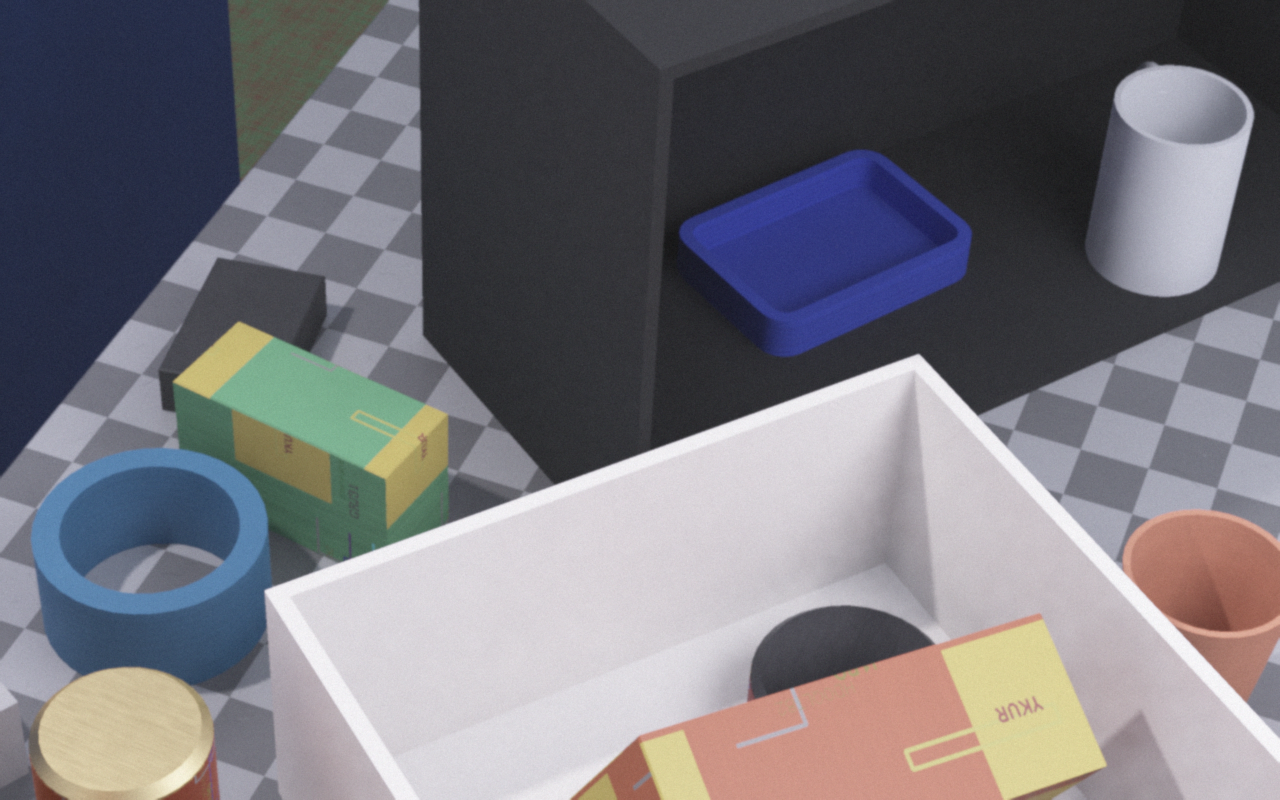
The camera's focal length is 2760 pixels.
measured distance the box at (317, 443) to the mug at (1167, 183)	0.44 m.
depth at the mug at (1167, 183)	1.33 m.
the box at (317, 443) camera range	1.19 m.
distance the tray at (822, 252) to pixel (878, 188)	0.06 m.
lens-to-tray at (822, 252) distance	1.39 m.
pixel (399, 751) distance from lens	1.14 m.
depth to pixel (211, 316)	1.31 m.
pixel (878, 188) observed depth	1.42 m.
